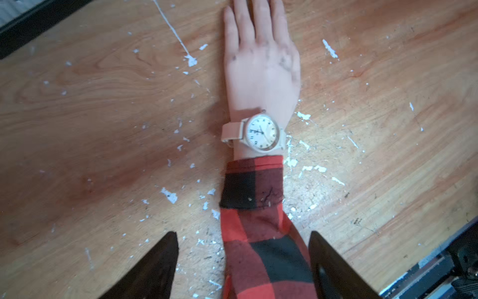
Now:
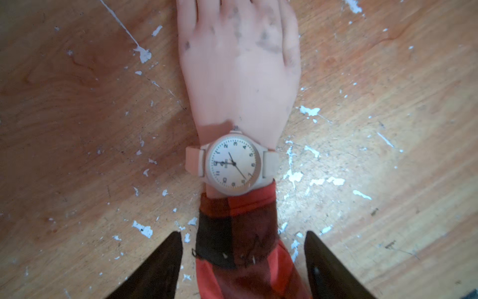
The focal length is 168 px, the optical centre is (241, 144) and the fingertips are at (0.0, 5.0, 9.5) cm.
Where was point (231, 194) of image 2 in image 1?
[259, 152]
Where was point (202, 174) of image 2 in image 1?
[242, 137]
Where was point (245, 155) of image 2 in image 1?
[269, 129]
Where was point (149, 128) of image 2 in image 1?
[187, 114]
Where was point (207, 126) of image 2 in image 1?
[242, 110]
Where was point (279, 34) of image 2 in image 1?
[290, 61]
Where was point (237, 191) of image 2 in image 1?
[263, 150]
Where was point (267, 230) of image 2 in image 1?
[278, 184]
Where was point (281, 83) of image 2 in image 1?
[289, 90]
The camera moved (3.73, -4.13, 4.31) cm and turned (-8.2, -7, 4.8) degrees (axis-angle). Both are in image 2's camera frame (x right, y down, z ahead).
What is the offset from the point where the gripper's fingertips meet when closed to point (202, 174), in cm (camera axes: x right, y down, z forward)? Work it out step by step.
Match in image 1: (242, 137)
Lens distortion: small
With the camera's turn undone = (242, 137) rotated by (8.2, 7, -4.8) degrees = (261, 112)
Shift in y = 112 - 174 = -62 px
Pixels from centre = 112 - 144 = -32 px
Depth = (focal length · move down - pixels from centre · move ahead) / shift = (168 · (-4.13) - (-32) · 4.31) / (-62) = (-693.84 - (-137.92)) / (-62) = -555.92 / (-62) = 9.0 cm
Right of the camera = (x - centre x) · depth / focal length = (202 - 241) · 9.0 / 168 = -2.1 cm
Down from the camera = (y - centre y) · depth / focal length = (174 - 144) · 9.0 / 168 = 1.6 cm
Offset = (right, down, depth) - fingertips = (-2.1, 1.6, 9.0) - (0.0, 5.0, 9.5) = (-2.1, -3.4, -0.5) cm
Would the fingertips close on that exact spot? no
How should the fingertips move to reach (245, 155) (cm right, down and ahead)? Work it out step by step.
Match in image 1: (269, 129)
Lens distortion: small
With the camera's turn undone = (269, 129) rotated by (8.2, 7, -4.8) degrees = (289, 100)
Shift in y = 100 - 155 = -55 px
Pixels from centre = 100 - 144 = -44 px
Depth = (focal length · move down - pixels from centre · move ahead) / shift = (168 · (-4.13) - (-44) · 4.31) / (-55) = (-693.84 - (-189.64)) / (-55) = -504.2 / (-55) = 9.2 cm
Right of the camera = (x - centre x) · depth / focal length = (245 - 241) · 9.2 / 168 = 0.2 cm
Down from the camera = (y - centre y) · depth / focal length = (155 - 144) · 9.2 / 168 = 0.6 cm
Offset = (right, down, depth) - fingertips = (0.2, 0.6, 9.2) - (0.0, 5.0, 9.5) = (0.2, -4.4, -0.3) cm
Would the fingertips close on that exact spot? no
